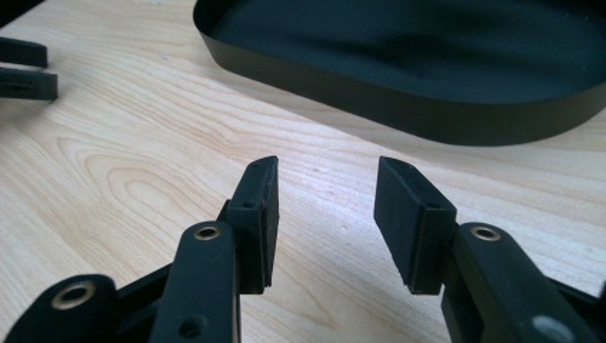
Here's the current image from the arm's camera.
The surface at (163, 185) lies at roughly 19 cm from the camera.
Relative to the camera, the surface at (285, 139) sits at a depth of 19 cm.
Of the surface at (542, 133) and the surface at (90, 202), the one farther from the camera is the surface at (90, 202).
